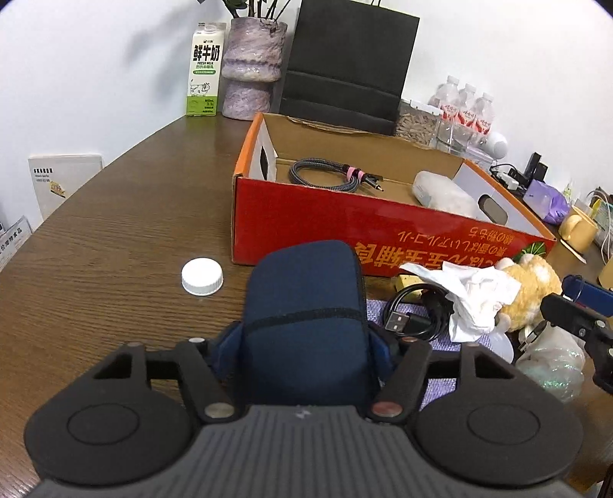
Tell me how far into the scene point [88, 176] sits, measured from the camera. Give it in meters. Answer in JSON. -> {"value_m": 0.747}
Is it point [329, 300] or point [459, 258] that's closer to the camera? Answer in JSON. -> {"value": "point [329, 300]"}
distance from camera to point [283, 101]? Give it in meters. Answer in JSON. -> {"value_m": 0.556}
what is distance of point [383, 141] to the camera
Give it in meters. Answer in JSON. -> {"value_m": 0.379}
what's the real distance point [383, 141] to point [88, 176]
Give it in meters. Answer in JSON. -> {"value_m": 0.938}
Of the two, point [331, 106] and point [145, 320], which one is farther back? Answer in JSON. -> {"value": "point [331, 106]"}
